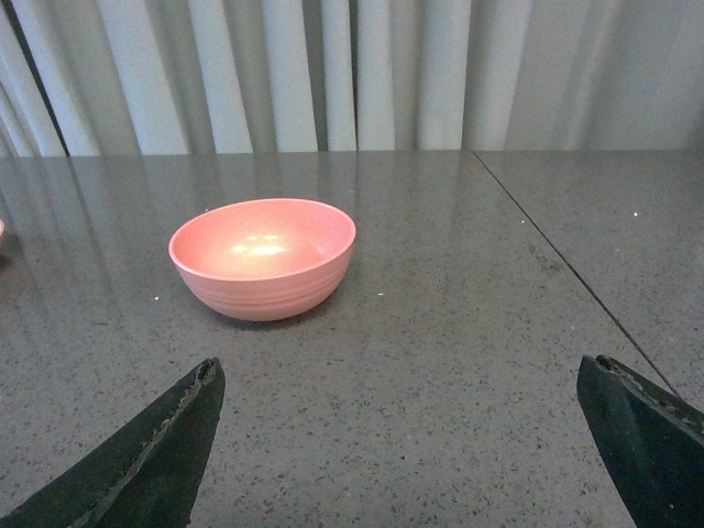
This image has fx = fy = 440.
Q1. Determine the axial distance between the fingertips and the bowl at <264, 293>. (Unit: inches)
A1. 6.1

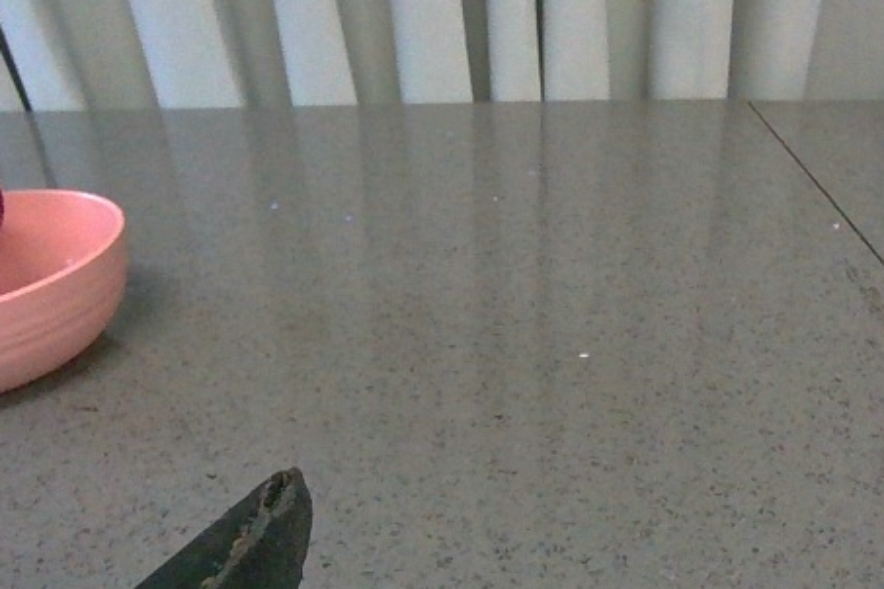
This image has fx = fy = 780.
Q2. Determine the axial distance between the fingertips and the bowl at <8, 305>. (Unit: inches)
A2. 6.8

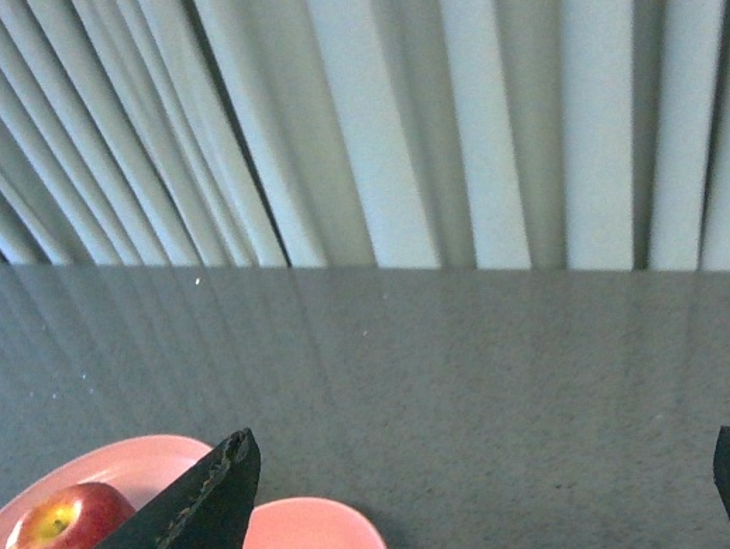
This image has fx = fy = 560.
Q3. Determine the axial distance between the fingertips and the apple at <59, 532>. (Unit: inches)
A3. 6.2

